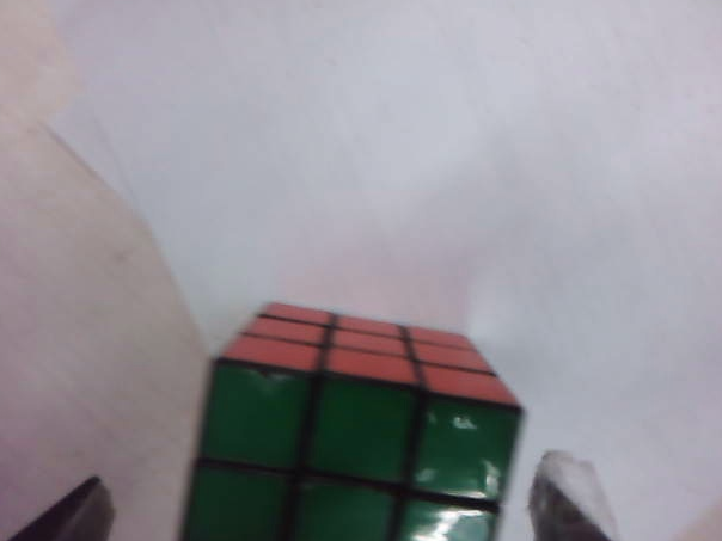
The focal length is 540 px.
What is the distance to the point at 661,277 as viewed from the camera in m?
0.15

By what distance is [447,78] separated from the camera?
0.15 meters

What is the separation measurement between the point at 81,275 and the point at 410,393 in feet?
0.35

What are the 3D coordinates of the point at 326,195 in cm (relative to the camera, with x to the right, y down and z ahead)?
(-1.0, -2.1, 15.2)

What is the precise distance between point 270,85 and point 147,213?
49 mm

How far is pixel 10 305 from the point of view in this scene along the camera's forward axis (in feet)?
0.51

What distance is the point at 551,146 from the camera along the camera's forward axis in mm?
151

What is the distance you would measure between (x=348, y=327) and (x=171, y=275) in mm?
54

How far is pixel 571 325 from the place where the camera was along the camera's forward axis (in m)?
0.16

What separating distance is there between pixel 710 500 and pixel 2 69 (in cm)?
23.8

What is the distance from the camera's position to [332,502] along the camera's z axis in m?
0.10

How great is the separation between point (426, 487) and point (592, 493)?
8.7 centimetres

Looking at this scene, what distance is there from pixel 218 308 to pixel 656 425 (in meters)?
0.13

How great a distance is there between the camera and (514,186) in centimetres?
15.2

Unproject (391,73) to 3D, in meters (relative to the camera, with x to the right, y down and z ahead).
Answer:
(0.008, -0.054, 0.149)

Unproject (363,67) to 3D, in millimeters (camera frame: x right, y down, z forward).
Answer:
(1, -55, 149)

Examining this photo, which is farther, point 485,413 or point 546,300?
point 546,300

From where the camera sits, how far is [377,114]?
150 millimetres

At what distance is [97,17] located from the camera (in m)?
0.15

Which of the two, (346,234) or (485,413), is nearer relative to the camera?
(485,413)
